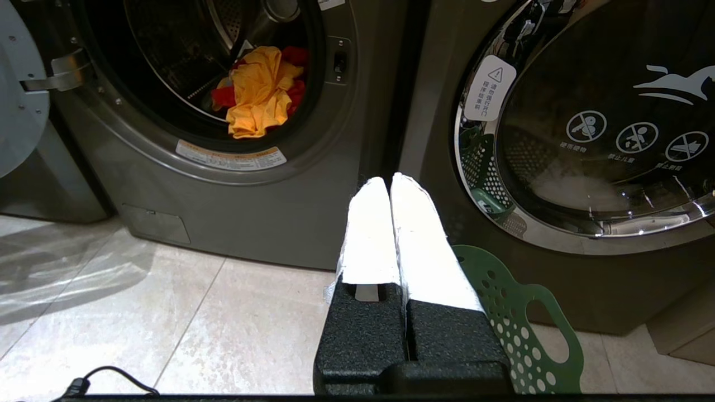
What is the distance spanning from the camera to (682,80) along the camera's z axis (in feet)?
1.582

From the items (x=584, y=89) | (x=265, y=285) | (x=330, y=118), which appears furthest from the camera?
(x=265, y=285)

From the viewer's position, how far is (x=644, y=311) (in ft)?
2.669

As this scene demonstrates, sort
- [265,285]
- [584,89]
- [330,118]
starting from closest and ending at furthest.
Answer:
[584,89] → [330,118] → [265,285]

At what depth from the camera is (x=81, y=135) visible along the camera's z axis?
2.499 ft

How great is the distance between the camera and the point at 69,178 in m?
0.902

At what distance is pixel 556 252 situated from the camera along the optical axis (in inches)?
27.77

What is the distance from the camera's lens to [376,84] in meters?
0.603

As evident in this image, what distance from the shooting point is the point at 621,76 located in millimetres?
489

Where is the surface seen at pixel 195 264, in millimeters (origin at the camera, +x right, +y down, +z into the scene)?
(-430, 175, 963)

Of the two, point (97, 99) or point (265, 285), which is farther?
point (265, 285)

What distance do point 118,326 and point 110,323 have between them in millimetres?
20

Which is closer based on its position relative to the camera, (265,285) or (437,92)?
(437,92)

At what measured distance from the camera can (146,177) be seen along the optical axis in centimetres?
81.6

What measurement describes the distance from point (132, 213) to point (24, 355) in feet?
1.194

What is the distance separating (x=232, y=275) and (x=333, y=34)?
2.155ft

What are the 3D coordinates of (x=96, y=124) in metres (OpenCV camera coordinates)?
(-0.530, -0.152, 0.734)

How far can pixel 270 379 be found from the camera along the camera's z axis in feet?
2.538

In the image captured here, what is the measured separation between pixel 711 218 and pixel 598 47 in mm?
376

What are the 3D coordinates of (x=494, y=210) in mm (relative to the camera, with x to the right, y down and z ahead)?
(258, 21, 671)

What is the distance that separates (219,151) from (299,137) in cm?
19.0

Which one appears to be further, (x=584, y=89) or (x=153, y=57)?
(x=153, y=57)

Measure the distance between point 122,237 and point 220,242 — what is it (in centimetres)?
30.6
